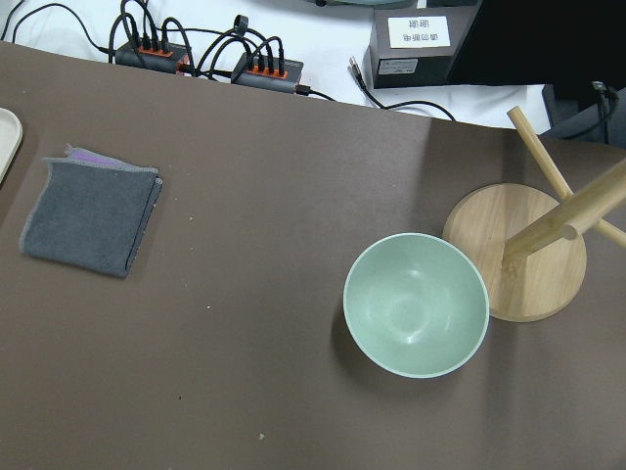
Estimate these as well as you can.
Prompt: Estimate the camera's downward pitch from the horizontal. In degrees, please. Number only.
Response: 73

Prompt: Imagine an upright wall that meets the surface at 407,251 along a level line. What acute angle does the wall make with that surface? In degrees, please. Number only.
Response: 34

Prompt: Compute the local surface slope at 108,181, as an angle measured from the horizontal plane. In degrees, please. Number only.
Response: 2

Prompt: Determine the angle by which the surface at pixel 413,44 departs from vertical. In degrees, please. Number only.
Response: 87

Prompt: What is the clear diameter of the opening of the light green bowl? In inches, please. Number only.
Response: 4.9

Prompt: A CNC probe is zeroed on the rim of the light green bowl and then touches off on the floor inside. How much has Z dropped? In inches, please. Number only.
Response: 1.8

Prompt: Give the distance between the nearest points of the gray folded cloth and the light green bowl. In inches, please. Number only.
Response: 9.0

